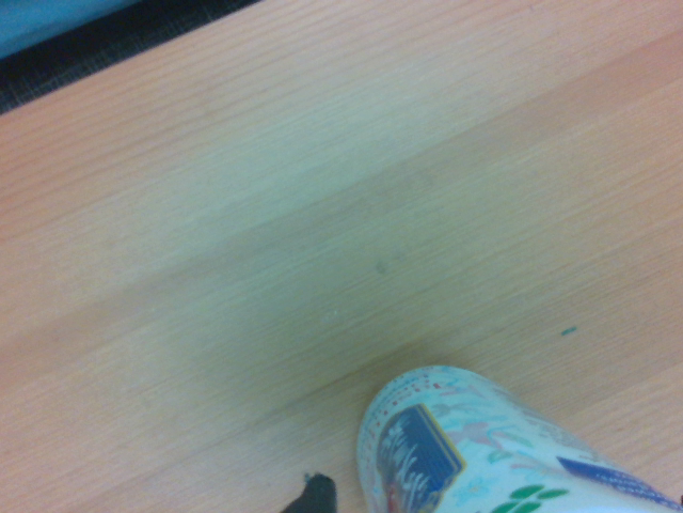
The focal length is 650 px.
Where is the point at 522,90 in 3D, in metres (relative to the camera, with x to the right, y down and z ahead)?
(0.057, -0.051, 0.206)

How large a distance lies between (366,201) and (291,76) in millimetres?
46

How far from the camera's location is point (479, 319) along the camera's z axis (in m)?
0.201

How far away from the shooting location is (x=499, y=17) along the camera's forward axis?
20.7 cm

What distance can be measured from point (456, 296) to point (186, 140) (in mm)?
96

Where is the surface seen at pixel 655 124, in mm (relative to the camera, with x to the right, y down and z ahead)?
(100, -40, 208)

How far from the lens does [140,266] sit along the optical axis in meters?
0.197

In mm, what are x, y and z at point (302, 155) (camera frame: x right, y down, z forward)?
(-13, -30, 202)

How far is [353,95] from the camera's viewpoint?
8.01 inches

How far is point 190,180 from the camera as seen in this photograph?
19.9 centimetres

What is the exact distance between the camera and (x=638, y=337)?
0.666ft

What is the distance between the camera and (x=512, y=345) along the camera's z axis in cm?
20.0

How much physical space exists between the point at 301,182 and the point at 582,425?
11.4 cm

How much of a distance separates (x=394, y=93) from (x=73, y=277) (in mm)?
113

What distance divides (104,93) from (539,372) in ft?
0.520

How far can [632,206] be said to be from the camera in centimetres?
20.6

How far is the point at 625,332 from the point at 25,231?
186 millimetres

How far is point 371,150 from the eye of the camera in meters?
0.203
